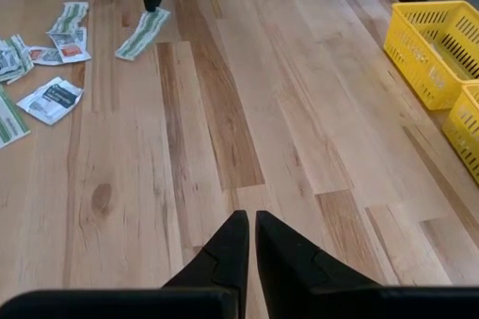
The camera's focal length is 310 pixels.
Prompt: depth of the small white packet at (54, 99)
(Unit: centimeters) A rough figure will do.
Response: Approximately 33 centimeters

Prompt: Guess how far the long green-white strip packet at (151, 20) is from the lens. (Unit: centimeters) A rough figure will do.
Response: Approximately 42 centimeters

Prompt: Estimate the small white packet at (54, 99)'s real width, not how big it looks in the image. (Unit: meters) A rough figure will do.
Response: Approximately 0.05 meters

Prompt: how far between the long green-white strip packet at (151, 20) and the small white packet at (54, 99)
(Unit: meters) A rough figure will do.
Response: Approximately 0.18 meters

